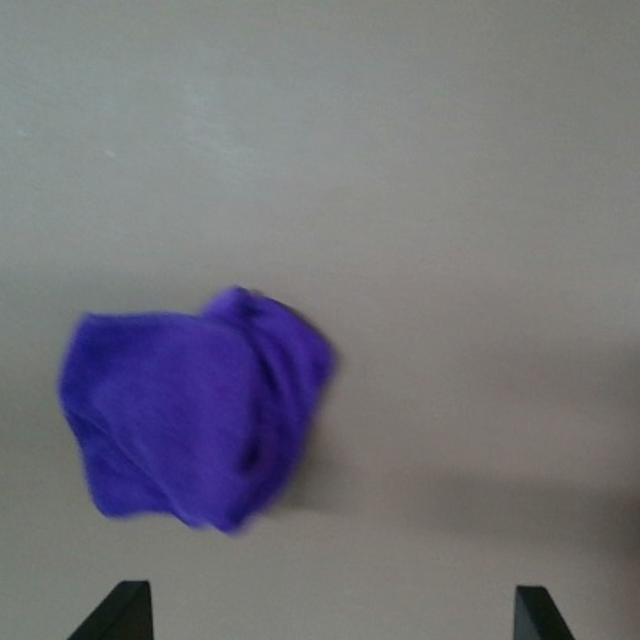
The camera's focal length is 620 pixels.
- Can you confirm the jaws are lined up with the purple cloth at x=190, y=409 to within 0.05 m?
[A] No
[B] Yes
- A
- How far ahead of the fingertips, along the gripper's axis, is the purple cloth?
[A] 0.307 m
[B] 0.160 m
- B
